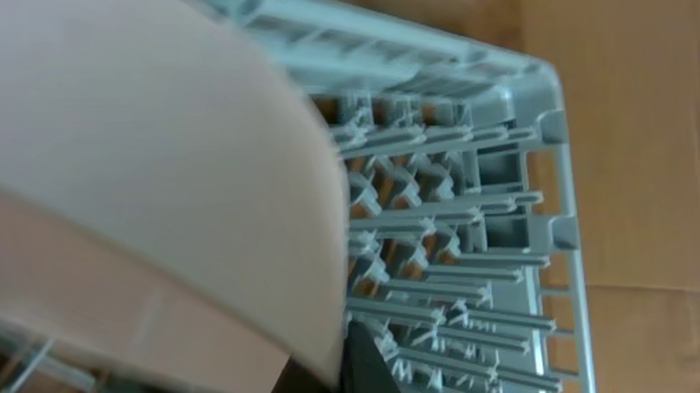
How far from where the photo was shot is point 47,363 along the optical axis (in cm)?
18.5

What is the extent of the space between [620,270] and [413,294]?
33.2 cm

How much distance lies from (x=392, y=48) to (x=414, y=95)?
4.61 inches

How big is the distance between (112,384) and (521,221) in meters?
0.36

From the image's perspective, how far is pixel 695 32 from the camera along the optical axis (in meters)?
0.49

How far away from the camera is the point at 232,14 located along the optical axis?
6.89 inches

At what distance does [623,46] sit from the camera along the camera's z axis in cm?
53.6

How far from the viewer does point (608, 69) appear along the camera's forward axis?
548 millimetres

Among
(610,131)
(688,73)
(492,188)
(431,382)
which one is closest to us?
(431,382)

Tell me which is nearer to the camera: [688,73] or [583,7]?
[688,73]

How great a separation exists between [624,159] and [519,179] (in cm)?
19.7

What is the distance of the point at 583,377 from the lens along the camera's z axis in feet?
1.36

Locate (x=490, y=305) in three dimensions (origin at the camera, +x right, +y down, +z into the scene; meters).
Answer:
(0.136, 0.106, 0.441)

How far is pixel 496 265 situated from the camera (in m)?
0.42

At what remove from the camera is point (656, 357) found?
53.1cm

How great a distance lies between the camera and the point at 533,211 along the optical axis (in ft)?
1.41

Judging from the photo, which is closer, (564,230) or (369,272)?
(369,272)

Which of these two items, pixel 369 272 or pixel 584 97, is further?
pixel 584 97

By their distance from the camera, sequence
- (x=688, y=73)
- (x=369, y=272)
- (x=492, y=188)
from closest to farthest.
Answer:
(x=369, y=272)
(x=492, y=188)
(x=688, y=73)

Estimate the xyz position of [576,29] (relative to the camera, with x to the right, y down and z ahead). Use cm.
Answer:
(28.0, -20.7, 57.0)

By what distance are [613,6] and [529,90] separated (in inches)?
8.90

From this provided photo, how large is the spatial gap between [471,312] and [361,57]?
26.9cm

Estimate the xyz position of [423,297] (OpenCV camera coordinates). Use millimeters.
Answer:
(58, 81, 364)
